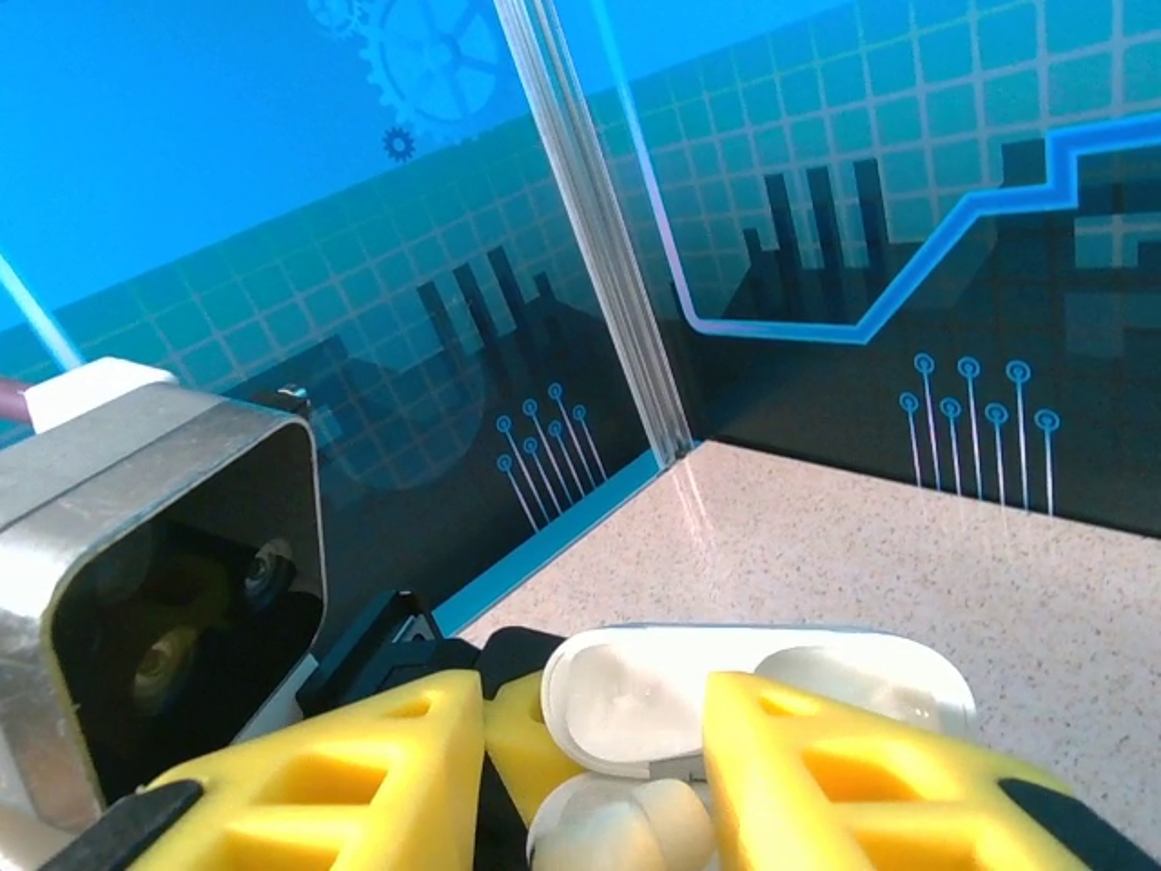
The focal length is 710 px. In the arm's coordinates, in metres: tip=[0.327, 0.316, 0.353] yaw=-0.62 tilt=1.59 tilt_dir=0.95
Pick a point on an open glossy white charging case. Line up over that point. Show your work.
Open glossy white charging case: pixel (655, 699)
Spot straight below the gripper: (635, 799)
Error right in the picture ≈ 0.005 m
Error up in the picture ≈ 0.013 m
Picture right, in the arm's axes = (cos(yaw), sin(yaw)) = (cos(-0.62), sin(-0.62)) = (0.814, -0.581)
Picture up, in the arm's axes = (-sin(yaw), cos(yaw)) = (0.581, 0.814)
Move = error right · picture right + error up · picture up = 0.005 · (0.814, -0.581) + 0.013 · (0.581, 0.814) = (0.012, 0.008) m
Target = tip + move = (0.327, 0.316) + (0.012, 0.008) = (0.339, 0.324) m
Length of the move = √(0.012² + 0.008²) = 0.014 m
Already lined up (within 0.02 m)? 0.014 < 0.02, so yes
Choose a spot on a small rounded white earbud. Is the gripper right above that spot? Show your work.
Small rounded white earbud: pixel (615, 826)
Spot straight below the gripper: (635, 799)
Error right in the picture ≈ -0.003 m
Error up in the picture ≈ -0.005 m
Picture right, in the arm's axes = (cos(yaw), sin(yaw)) = (cos(-0.62), sin(-0.62)) = (0.814, -0.581)
Picture up, in the arm's axes = (-sin(yaw), cos(yaw)) = (0.581, 0.814)
Move = error right · picture right + error up · picture up = -0.003 · (0.814, -0.581) + (-0.005) · (0.581, 0.814) = (-0.005, -0.002) m
Target = tip + move = (0.327, 0.316) + (-0.005, -0.002) = (0.322, 0.314) m
Length of the move = √((-0.005)² + (-0.002)²) = 0.005 m
Lined up (within 0.02 m)? 0.005 < 0.02, so yes
